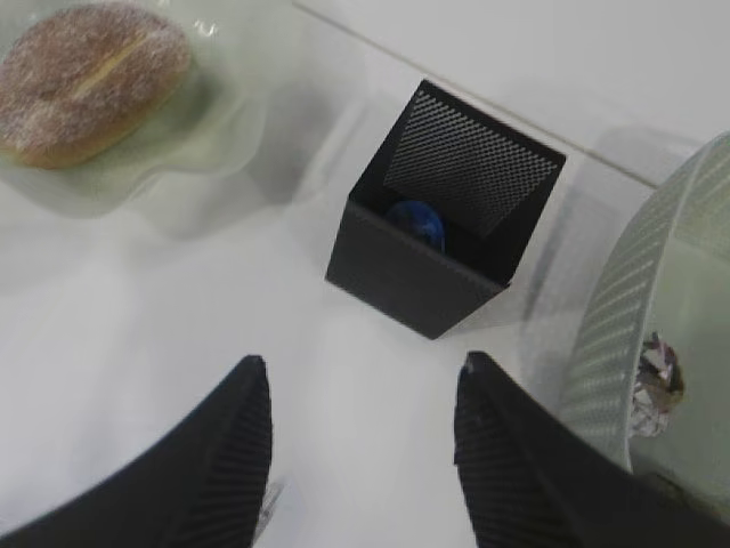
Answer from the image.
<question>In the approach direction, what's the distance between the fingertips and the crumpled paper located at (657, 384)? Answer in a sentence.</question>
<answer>The along-axis distance from the fingertips to the crumpled paper located at (657, 384) works out to 13.9 cm.</answer>
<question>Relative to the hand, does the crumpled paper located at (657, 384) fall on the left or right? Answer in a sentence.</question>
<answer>The lateral correction needed for the crumpled paper located at (657, 384) is to the right.</answer>
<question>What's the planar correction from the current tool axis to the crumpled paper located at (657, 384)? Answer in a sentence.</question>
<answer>It's 15.9 cm right and 11.4 cm down in the gripper's frame.</answer>
